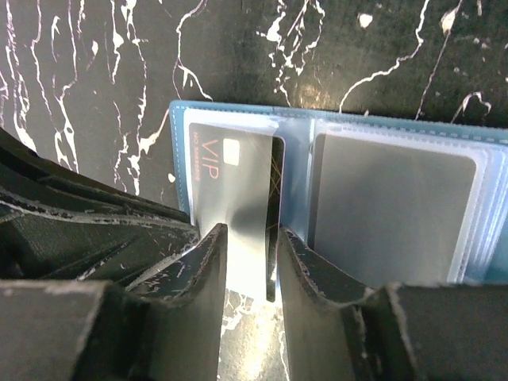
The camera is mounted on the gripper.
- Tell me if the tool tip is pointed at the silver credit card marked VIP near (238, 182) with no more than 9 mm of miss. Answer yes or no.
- no
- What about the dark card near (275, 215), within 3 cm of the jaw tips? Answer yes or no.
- yes
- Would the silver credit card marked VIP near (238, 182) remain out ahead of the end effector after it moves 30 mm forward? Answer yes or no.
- no
